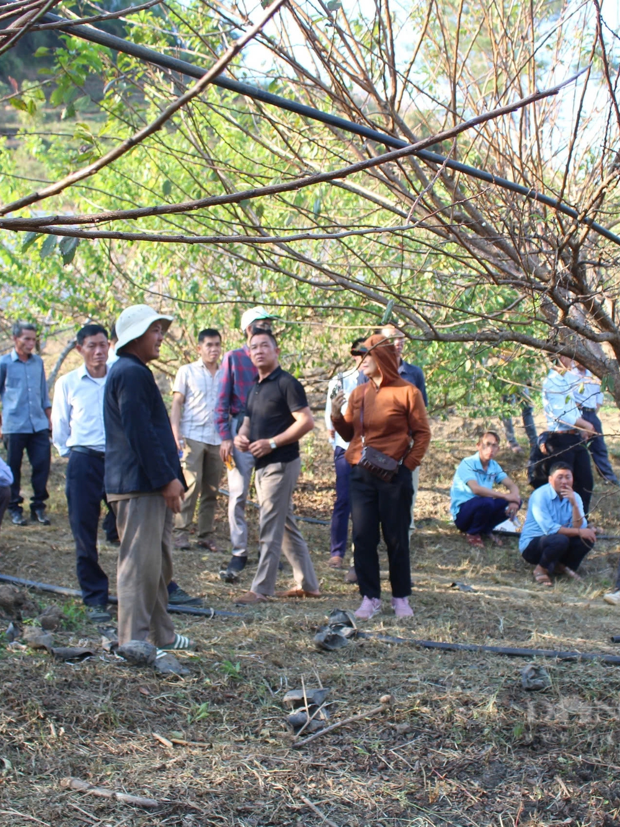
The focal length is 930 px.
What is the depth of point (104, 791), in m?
3.33
